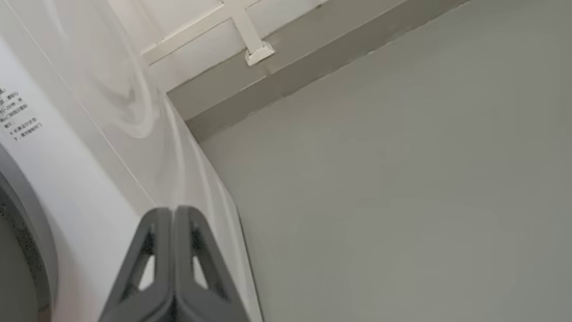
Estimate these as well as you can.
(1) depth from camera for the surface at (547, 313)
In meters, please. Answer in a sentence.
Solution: From the viewpoint of this photo, the surface at (547, 313) is 0.600 meters away.
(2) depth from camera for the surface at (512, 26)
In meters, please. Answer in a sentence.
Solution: From the viewpoint of this photo, the surface at (512, 26) is 1.081 meters away.
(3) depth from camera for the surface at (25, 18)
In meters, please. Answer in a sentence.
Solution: From the viewpoint of this photo, the surface at (25, 18) is 0.399 meters away.
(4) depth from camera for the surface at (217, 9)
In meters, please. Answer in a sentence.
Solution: From the viewpoint of this photo, the surface at (217, 9) is 1.154 meters away.
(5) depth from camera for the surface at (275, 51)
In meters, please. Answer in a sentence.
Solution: From the viewpoint of this photo, the surface at (275, 51) is 1.261 meters away.
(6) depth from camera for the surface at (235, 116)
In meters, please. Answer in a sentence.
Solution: From the viewpoint of this photo, the surface at (235, 116) is 1.220 meters away.
